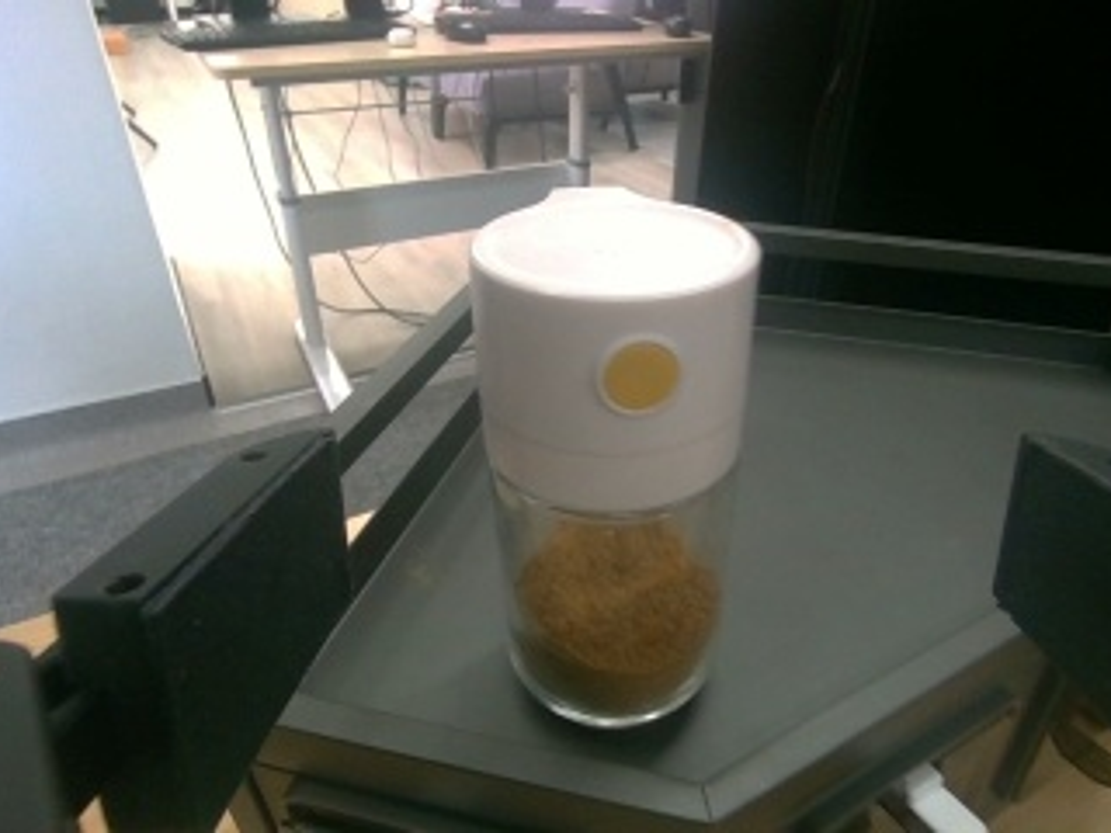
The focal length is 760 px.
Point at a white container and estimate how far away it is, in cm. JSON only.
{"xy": [609, 268], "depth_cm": 14.2}
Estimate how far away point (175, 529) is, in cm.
7.1
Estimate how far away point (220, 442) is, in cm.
154.3
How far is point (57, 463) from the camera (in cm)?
145.9
